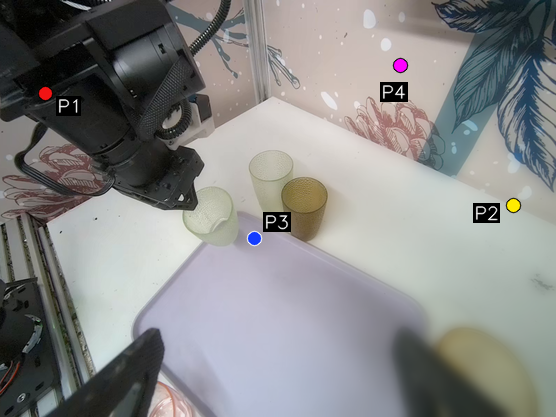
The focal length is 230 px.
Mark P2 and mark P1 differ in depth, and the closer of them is mark P1.
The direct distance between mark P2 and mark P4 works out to 14 inches.
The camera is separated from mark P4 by 20 inches.
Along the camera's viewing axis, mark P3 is 18 inches out.
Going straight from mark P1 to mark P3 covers 14 inches.
